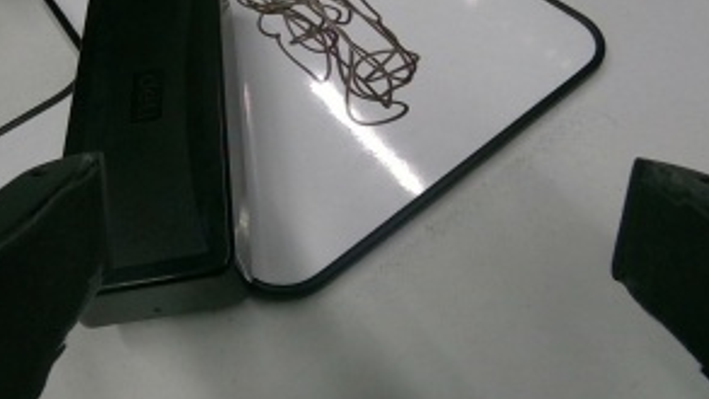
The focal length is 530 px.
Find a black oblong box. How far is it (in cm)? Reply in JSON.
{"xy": [148, 100], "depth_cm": 16.2}
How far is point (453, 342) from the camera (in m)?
0.144
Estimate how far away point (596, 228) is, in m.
0.158
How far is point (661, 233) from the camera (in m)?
0.079
